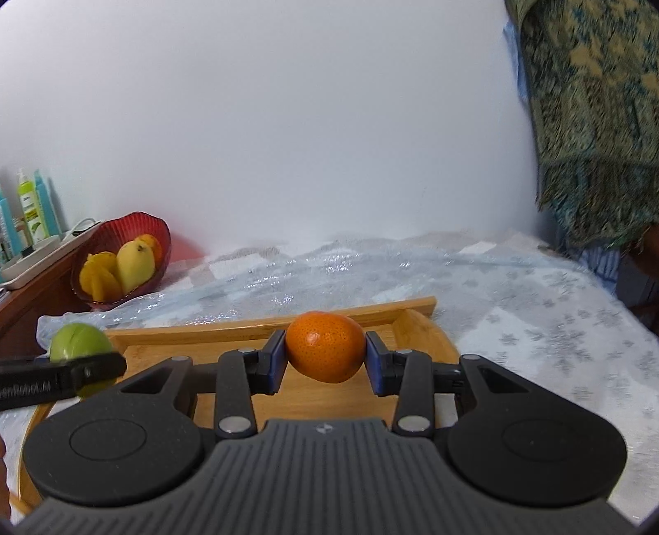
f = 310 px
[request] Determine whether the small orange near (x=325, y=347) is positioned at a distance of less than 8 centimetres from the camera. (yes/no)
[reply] No
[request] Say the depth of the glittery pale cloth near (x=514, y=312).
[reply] It's 27.6 centimetres away.
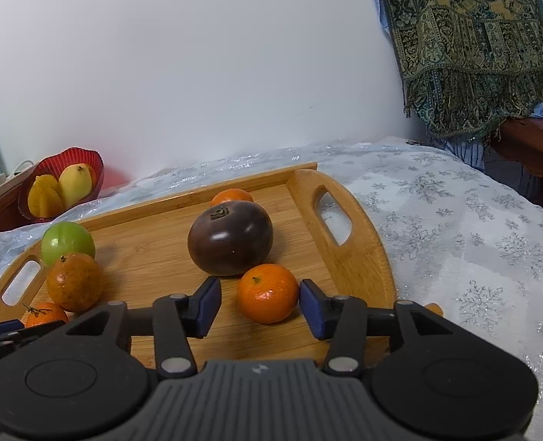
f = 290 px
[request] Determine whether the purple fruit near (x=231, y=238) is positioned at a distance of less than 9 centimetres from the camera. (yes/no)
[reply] No
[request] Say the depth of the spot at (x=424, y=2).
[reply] It's 40.1 centimetres away.
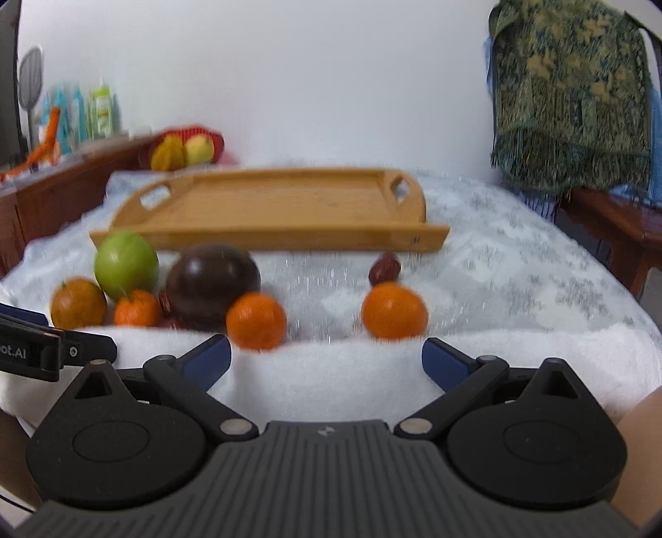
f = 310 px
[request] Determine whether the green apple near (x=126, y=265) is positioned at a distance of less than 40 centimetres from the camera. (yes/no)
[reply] Yes
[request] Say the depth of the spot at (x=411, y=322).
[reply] It's 16.8 centimetres away.
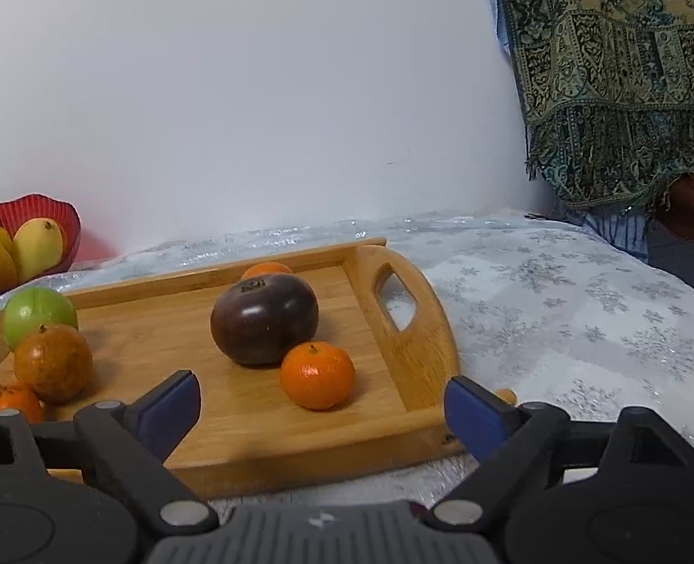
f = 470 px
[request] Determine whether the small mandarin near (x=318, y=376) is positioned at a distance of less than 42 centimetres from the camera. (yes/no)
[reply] Yes
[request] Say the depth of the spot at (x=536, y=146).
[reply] It's 61.2 centimetres away.
